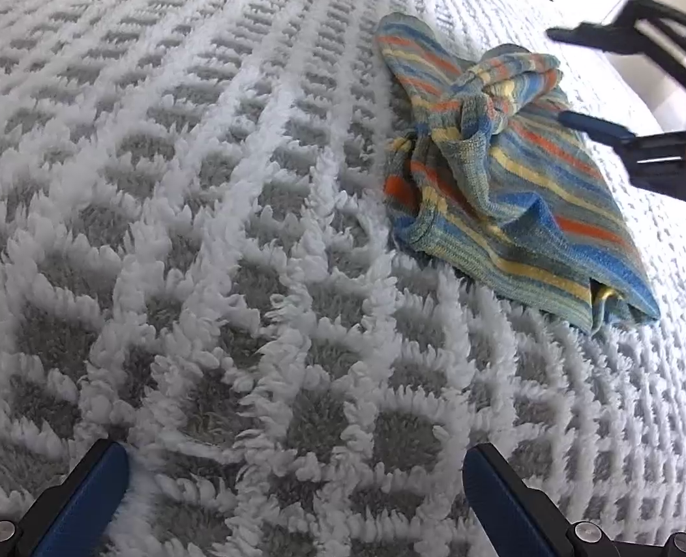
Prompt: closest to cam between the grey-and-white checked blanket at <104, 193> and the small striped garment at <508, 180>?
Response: The closer one is the grey-and-white checked blanket.

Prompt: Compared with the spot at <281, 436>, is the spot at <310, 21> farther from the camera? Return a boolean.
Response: True

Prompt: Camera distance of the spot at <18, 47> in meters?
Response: It's roughly 0.176 meters from the lens.

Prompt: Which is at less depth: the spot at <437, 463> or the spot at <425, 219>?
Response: The spot at <437, 463> is closest.

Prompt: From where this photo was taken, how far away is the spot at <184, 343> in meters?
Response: It's 0.136 meters away.

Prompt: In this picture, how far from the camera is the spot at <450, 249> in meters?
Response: Approximately 0.200 meters.

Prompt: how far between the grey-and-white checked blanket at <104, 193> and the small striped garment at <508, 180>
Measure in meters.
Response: About 0.221 meters.

